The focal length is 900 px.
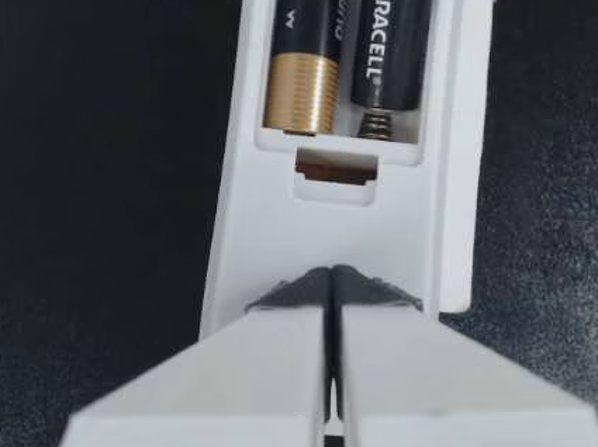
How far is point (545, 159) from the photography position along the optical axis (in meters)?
0.189

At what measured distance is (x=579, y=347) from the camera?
0.183 metres

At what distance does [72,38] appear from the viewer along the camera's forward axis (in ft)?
0.646

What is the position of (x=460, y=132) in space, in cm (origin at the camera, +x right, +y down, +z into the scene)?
(3.2, -1.8, 18.0)

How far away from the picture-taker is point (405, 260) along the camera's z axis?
153 mm

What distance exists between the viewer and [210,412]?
6.8 cm

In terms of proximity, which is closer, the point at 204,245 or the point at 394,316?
the point at 394,316

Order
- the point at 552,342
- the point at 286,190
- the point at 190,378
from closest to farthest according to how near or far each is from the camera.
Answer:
1. the point at 190,378
2. the point at 286,190
3. the point at 552,342

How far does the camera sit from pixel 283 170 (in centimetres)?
15.6

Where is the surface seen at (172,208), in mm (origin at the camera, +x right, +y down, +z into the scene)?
(-27, -3, 191)

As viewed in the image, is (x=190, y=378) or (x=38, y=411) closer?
(x=190, y=378)

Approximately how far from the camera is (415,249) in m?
0.154

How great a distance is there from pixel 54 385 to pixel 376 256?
0.077 meters

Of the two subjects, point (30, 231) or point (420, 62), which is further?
point (30, 231)

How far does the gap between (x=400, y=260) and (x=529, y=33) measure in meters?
0.070

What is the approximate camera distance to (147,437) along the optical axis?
0.212 feet

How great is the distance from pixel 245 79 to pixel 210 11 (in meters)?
0.046

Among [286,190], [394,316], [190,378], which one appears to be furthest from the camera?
[286,190]

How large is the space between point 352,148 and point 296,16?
25mm

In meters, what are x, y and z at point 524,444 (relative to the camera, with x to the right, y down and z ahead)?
(0.016, 0.016, 0.062)

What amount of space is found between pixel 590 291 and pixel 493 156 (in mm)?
35

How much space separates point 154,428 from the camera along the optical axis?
0.066m

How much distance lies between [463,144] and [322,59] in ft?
0.127
